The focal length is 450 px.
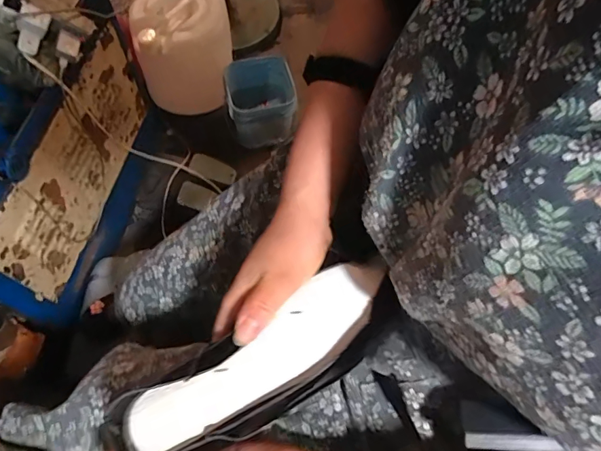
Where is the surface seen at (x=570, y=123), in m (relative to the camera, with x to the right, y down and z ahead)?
(0.100, -0.038, 0.174)

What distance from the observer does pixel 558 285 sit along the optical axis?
19.4cm

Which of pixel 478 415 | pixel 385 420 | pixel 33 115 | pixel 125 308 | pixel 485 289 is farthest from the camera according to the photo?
pixel 33 115

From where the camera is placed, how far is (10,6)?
2.387 feet

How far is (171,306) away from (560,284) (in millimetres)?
468

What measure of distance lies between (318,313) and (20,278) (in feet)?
2.412

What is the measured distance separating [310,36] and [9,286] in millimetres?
1448

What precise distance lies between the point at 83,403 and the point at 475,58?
1.334ft

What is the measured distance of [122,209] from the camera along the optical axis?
1302 millimetres

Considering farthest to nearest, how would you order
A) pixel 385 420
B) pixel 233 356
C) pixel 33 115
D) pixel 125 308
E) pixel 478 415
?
pixel 33 115, pixel 125 308, pixel 385 420, pixel 233 356, pixel 478 415

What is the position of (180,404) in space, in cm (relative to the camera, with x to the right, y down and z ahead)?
(-8.8, 13.0, 32.2)

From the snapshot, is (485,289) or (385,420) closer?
(485,289)

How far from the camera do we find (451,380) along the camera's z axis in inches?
13.09

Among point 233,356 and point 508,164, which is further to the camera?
point 233,356

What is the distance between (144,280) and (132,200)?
0.807 meters

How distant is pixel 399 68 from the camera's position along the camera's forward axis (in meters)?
0.269

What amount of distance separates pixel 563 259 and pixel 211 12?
52.82 inches

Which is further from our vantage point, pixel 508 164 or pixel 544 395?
pixel 544 395

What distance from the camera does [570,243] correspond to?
0.189 metres

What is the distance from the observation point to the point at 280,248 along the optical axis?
0.346m

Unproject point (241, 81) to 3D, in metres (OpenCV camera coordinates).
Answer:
(-0.196, -0.469, 1.433)

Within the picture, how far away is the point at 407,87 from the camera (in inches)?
10.32

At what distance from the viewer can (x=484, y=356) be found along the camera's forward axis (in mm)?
254
